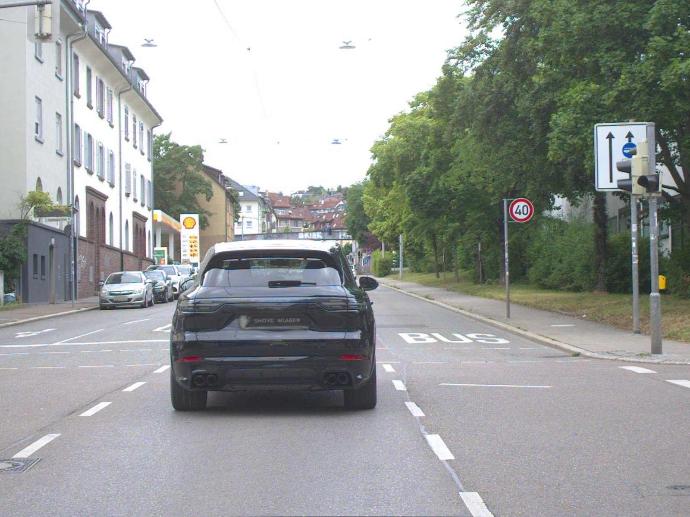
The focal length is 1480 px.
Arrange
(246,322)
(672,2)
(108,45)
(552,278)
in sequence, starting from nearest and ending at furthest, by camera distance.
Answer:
(246,322), (672,2), (552,278), (108,45)

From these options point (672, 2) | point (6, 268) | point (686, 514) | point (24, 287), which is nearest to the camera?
point (686, 514)

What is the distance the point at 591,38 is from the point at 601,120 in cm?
180

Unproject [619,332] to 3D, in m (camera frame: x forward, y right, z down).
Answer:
(27.87, 5.17, 1.39)

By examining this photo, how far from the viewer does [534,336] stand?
29.8 metres

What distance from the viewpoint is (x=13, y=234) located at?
52.7 metres

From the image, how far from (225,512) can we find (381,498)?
0.98 meters

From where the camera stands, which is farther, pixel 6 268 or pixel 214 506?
pixel 6 268

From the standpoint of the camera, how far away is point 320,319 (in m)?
13.2

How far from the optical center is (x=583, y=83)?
32.7 metres

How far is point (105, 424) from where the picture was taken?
13256 mm

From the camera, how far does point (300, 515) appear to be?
27.5ft

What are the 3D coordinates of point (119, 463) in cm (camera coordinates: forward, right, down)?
(1074, -164, 148)

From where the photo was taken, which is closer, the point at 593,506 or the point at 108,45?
the point at 593,506

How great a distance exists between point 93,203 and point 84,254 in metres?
3.97

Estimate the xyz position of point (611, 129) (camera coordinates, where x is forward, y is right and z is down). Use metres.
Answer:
(27.60, 4.98, -2.40)

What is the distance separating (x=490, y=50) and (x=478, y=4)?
6.58 meters

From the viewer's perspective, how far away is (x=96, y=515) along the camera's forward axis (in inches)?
334

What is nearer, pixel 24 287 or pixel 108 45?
pixel 24 287

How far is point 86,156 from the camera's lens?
6396cm

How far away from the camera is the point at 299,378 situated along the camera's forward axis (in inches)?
515

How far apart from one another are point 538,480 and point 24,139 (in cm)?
4668

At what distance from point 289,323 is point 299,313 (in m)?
0.15
